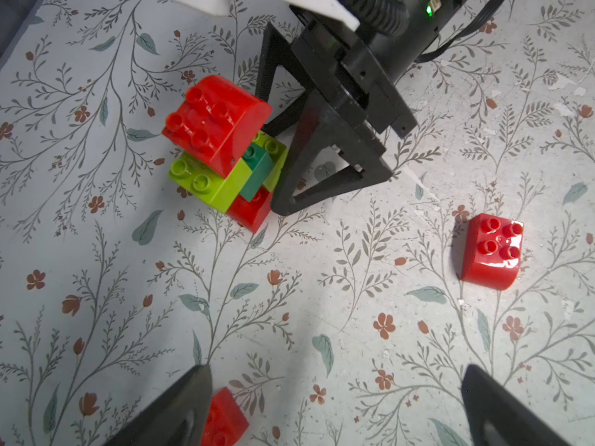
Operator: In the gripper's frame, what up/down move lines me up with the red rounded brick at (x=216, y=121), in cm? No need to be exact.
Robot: up: 8
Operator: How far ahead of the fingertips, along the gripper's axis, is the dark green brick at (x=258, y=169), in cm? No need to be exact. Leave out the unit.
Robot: 11
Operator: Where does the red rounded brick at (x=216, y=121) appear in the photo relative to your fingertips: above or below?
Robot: above
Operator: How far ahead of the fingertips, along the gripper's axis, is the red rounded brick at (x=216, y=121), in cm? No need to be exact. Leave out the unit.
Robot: 8
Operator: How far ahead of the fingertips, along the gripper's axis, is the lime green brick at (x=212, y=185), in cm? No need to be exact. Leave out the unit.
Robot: 8
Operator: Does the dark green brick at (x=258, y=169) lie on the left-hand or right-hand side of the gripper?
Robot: left
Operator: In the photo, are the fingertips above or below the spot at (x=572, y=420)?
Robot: above
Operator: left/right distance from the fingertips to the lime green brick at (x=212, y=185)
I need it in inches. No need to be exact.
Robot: left: 3
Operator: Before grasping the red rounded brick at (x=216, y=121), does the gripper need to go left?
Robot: yes
